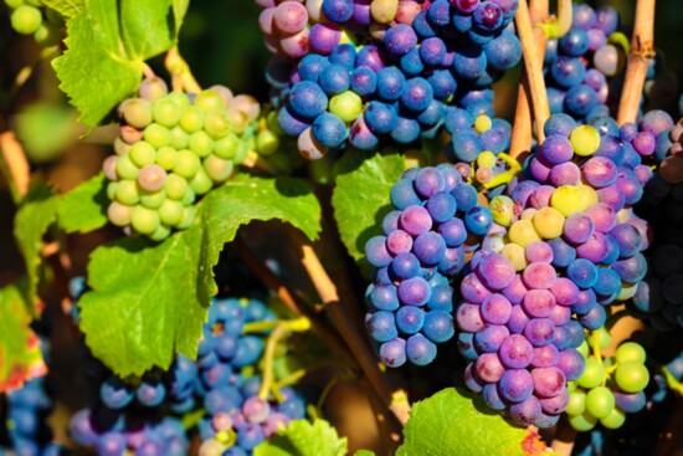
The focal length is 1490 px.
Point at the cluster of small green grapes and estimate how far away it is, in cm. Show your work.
Position in the image: (174, 154)
Opposite edges: (113, 223), (230, 91)
Size in pixels = sqrt((230 - 113)^2 + (223 - 91)^2) = 176 px
Real size ≈ 8.8 cm
Depth = focal length * real size / size in pixels = 1490 * 8.8 / 176 = 74.5 cm
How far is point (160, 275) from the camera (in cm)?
76.0
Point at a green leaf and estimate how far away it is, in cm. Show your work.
Position in the image: (176, 275)
Opposite edges: (90, 347), (301, 180)
Size in pixels = sqrt((301 - 90)^2 + (347 - 180)^2) = 269 px
Real size ≈ 13.6 cm
Depth = focal length * real size / size in pixels = 1490 * 13.6 / 269 = 75.3 cm
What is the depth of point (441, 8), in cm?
67.4
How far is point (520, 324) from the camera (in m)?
0.646
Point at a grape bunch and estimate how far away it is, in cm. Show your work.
Position in the image: (420, 261)
Opposite edges: (395, 365), (447, 164)
Size in pixels = sqrt((447 - 395)^2 + (365 - 164)^2) = 208 px
Real size ≈ 9.3 cm
Depth = focal length * real size / size in pixels = 1490 * 9.3 / 208 = 66.6 cm
